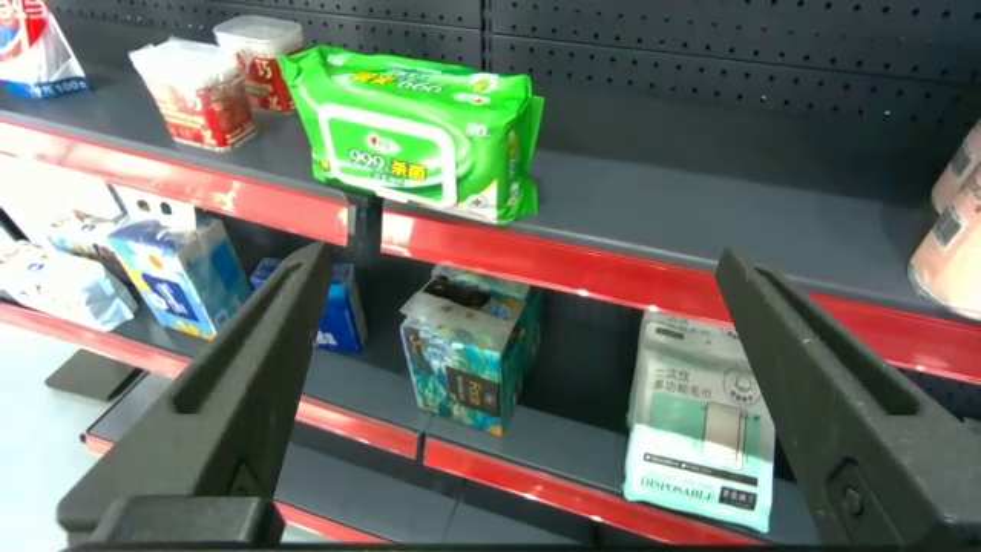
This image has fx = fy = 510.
### If this scene were split into depth-ordered layers for compositing, would the layer for the red edge strip sit below the layer for the green wipes pack?
yes

### Would lifting the red edge strip straight up in the picture leave it on the right side of the image?
yes

### If a robot asked for the item further right, in the camera's view, chose wrongly, which did it take, the green wipes pack or the red edge strip?
the green wipes pack

### Would the red edge strip need a longer hook than the green wipes pack to pull it in to the camera?
yes

